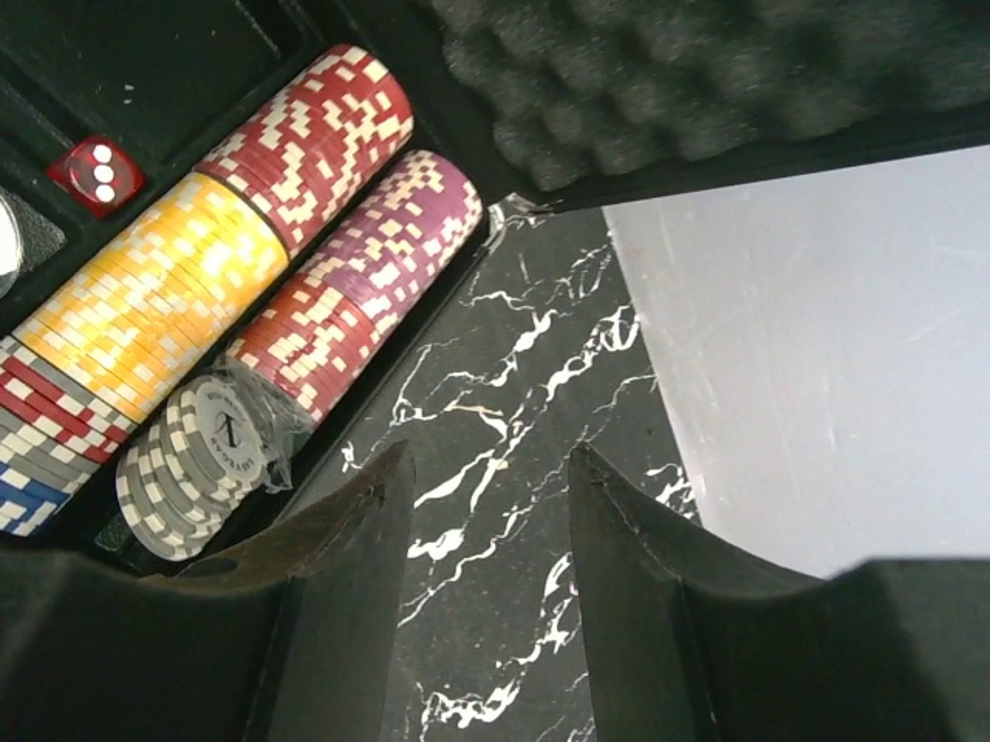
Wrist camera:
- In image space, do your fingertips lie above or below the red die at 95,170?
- Below.
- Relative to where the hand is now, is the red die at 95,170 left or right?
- Left.
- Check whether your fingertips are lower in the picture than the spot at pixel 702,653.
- No.
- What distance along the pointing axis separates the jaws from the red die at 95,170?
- ~7.2 centimeters.
